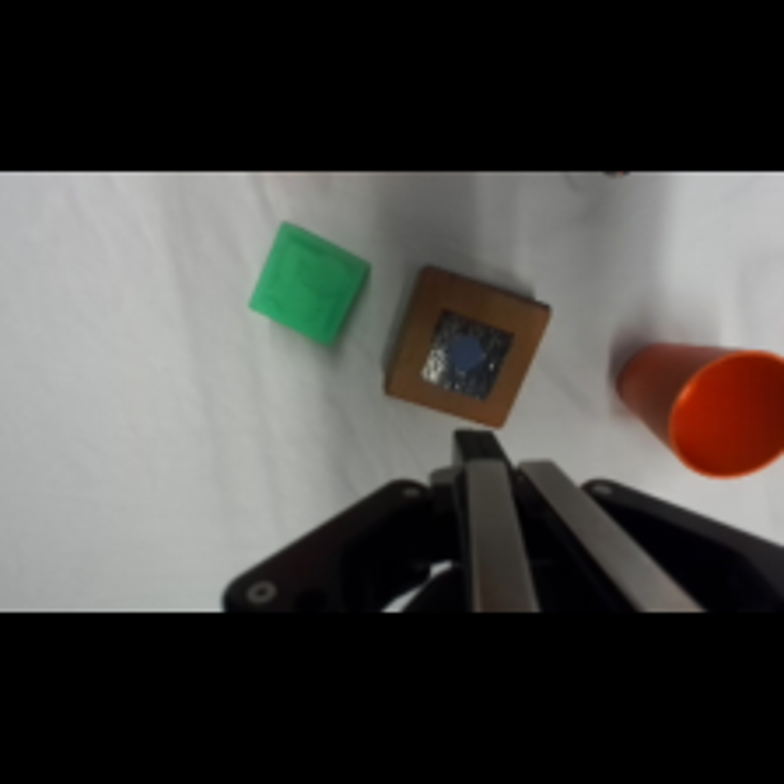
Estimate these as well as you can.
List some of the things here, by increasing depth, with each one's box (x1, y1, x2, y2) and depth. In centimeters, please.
1. green block: [248, 224, 371, 346], 25.8 cm
2. brown wooden block: [385, 266, 550, 427], 28.4 cm
3. orange cup: [620, 343, 784, 480], 30.3 cm

